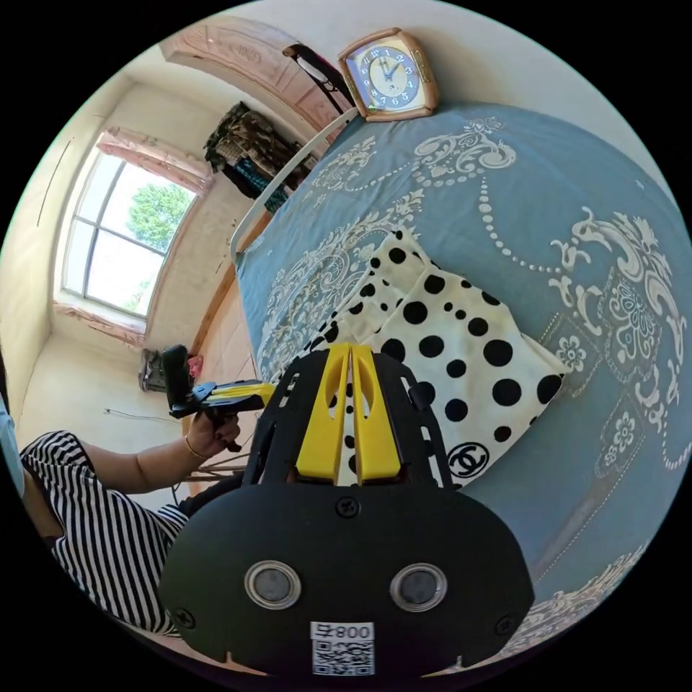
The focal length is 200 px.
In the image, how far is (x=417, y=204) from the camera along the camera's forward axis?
289 millimetres

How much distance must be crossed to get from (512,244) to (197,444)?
1.950 feet

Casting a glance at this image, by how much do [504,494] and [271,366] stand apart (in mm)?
432

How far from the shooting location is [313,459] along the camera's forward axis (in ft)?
0.20

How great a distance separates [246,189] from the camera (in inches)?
71.20

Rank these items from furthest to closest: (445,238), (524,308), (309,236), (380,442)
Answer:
(309,236) > (445,238) > (524,308) > (380,442)

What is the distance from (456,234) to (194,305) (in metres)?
4.00

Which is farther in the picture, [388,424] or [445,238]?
[445,238]

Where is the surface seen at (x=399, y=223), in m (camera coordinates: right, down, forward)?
(0.087, -0.222, 0.302)

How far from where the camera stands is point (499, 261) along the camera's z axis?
192mm

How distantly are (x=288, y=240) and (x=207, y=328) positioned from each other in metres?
3.82

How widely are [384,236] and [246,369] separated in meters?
2.14

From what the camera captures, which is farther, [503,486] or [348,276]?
[348,276]

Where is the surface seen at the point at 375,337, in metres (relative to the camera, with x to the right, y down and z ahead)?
(0.034, -0.018, 0.251)

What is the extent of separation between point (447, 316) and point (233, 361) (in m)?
2.67

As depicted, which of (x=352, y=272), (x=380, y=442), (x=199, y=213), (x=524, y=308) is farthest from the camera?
(x=199, y=213)

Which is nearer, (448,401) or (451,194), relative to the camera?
(448,401)

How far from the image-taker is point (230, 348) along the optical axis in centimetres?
248.9

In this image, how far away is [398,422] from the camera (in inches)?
2.93

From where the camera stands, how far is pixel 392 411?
0.257 ft

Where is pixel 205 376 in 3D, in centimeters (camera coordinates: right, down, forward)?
(-249.3, 43.4, 298.4)

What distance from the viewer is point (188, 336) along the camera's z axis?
322.6 centimetres

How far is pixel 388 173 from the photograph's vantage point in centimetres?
35.9
